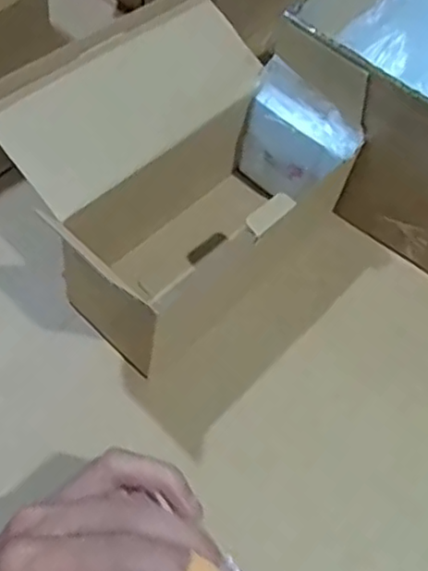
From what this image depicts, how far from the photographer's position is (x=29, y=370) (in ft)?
1.564

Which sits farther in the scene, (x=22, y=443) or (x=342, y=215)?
(x=342, y=215)

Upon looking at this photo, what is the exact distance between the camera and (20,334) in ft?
1.611

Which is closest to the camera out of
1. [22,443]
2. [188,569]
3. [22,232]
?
[188,569]

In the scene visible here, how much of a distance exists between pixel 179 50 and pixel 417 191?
0.209 meters

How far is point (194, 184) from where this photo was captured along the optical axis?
0.536 m

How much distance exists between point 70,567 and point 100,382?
186 mm

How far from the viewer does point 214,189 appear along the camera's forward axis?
569 millimetres

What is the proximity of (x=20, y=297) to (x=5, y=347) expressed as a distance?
4.1 centimetres

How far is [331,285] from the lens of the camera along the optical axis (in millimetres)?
528

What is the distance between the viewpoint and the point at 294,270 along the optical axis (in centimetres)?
52.7

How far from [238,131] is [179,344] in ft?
0.584

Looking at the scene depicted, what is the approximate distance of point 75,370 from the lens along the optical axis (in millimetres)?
473

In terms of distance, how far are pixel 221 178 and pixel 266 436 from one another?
0.222 m

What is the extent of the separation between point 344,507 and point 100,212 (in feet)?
0.819

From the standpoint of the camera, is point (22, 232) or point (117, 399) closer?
point (117, 399)

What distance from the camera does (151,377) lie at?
46.8 cm

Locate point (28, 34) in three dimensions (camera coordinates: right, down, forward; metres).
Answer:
(-0.167, -0.226, 0.565)

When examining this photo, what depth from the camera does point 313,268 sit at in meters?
0.533

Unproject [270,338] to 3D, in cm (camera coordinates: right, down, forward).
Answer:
(4.1, 3.8, 49.5)

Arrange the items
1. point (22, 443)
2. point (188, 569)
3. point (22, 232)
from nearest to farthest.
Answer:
point (188, 569) < point (22, 443) < point (22, 232)

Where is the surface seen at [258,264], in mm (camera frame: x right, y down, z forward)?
(34, -17, 518)

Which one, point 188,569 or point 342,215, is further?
point 342,215
